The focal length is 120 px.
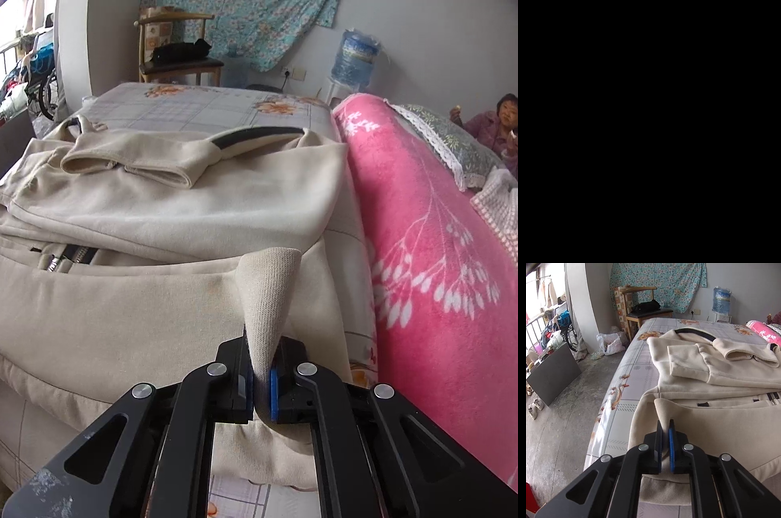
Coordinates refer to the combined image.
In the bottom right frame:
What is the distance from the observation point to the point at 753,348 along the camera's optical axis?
0.216m

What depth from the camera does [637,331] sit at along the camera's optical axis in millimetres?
1626

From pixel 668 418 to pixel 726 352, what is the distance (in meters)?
0.198

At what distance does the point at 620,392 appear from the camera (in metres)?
0.206

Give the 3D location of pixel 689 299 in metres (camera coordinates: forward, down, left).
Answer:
(1.280, -1.282, -0.460)

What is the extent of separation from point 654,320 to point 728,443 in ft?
1.859

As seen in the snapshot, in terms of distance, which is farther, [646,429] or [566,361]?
[566,361]

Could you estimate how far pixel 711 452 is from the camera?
0.113 metres

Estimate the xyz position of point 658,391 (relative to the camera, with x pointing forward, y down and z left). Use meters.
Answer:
(0.169, 0.002, -0.007)

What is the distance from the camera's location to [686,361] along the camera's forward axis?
21.0 cm

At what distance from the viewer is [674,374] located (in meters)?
0.184

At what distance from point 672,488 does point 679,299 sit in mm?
1892

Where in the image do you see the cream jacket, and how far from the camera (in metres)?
(731,420), 0.128 metres

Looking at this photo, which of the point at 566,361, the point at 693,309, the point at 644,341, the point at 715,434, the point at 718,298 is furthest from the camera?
the point at 693,309

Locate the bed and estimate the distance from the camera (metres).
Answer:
(631, 372), 0.240 metres

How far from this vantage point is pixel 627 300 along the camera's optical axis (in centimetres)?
123.5

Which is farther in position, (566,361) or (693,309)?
(693,309)

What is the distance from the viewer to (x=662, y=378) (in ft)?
0.623

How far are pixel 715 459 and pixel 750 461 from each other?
88 millimetres
